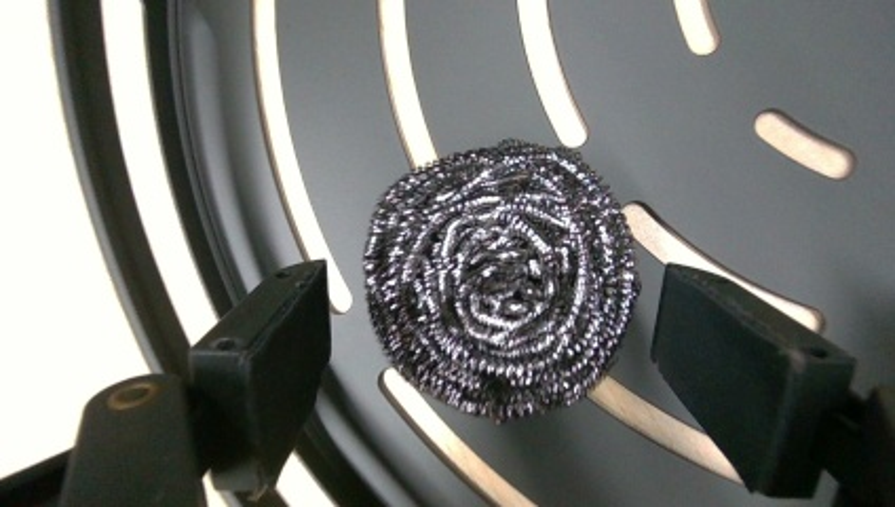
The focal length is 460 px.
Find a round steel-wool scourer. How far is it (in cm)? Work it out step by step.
Location: (501, 273)
Edges: (470, 150), (533, 413)
Apparent size = sqrt((533 - 470)**2 + (413 - 150)**2) = 270 px
Physical size ~ 5.5 cm
Distance from the camera = focal length * physical size / apparent size = 460 * 5.5 / 270 = 9.4 cm
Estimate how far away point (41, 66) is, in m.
0.16
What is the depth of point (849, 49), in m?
0.12
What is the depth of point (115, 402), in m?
0.06
